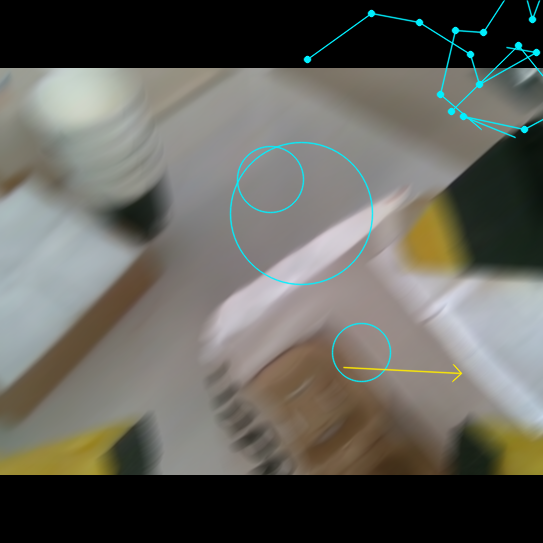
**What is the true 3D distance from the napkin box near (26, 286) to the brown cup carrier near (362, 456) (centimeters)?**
About 37.3 centimeters

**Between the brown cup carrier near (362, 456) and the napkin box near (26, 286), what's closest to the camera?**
The brown cup carrier

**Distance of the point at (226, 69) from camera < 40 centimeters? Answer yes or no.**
No

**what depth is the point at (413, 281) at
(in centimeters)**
About 20.6 centimeters

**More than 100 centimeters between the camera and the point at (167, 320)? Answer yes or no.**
No

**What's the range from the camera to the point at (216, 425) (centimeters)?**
About 41.0 centimeters

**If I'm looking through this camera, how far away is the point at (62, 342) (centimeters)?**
About 41.2 centimeters

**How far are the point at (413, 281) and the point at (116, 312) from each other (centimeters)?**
About 35.3 centimeters

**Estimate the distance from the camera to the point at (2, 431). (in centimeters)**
About 41.2 centimeters

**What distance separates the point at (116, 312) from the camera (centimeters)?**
About 46.3 centimeters

